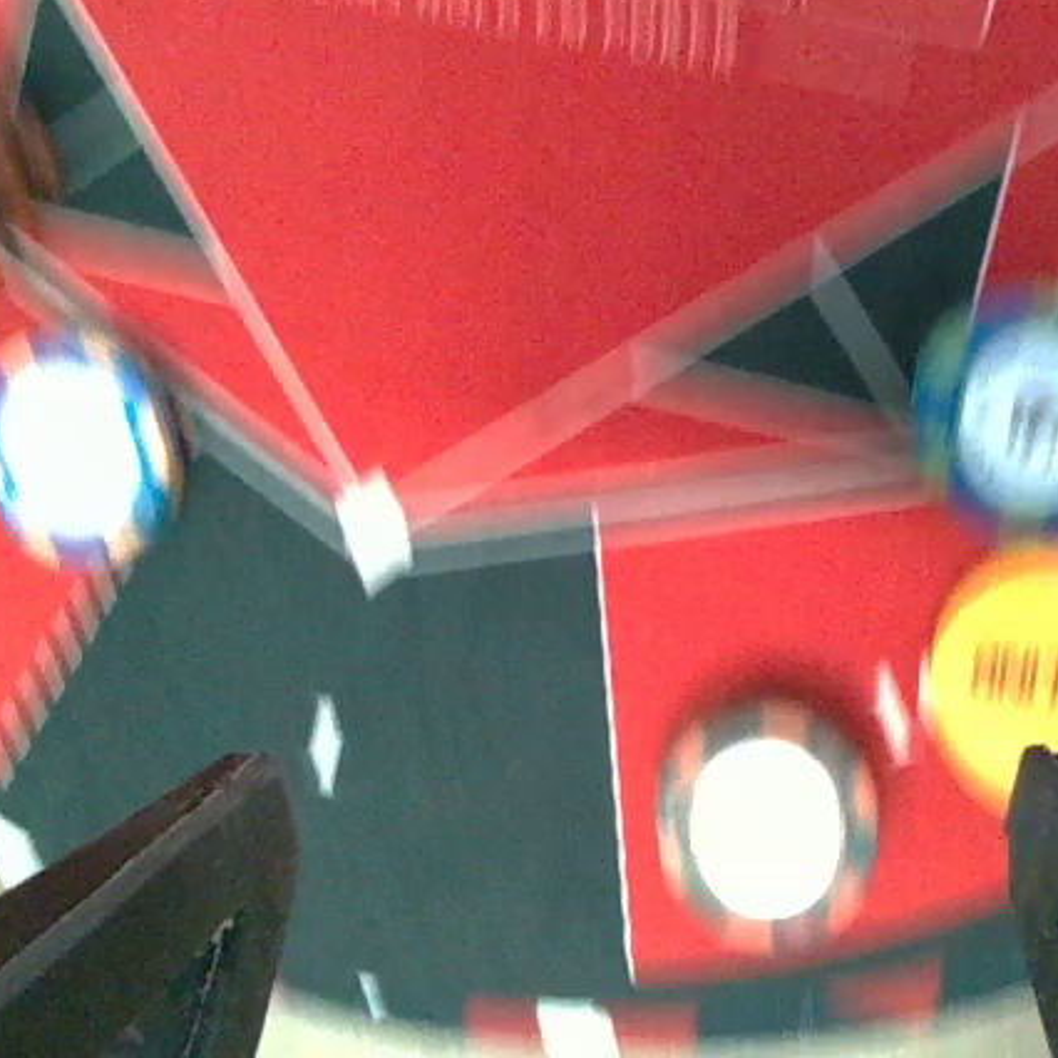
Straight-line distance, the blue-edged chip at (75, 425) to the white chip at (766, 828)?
Around 15.3 centimeters
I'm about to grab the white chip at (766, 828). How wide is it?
Around 2.8 centimeters
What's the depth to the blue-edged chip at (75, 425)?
Around 19.0 centimeters
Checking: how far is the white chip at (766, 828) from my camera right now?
Around 17.2 centimeters
